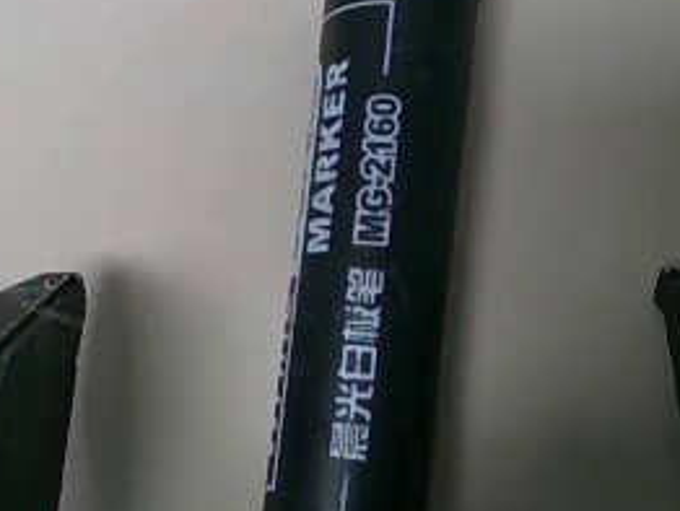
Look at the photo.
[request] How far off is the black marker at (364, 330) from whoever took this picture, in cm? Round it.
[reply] 11 cm.
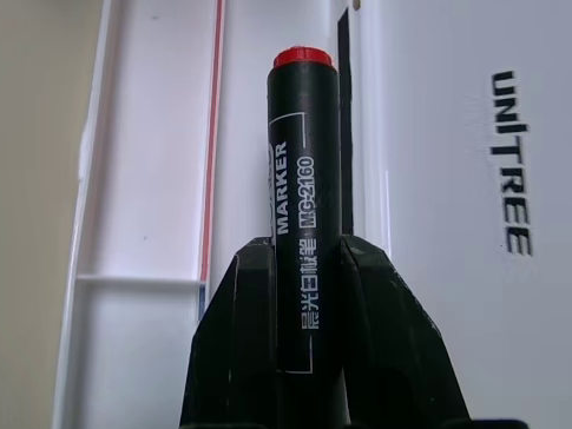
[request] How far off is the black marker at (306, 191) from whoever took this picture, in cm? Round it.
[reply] 10 cm.
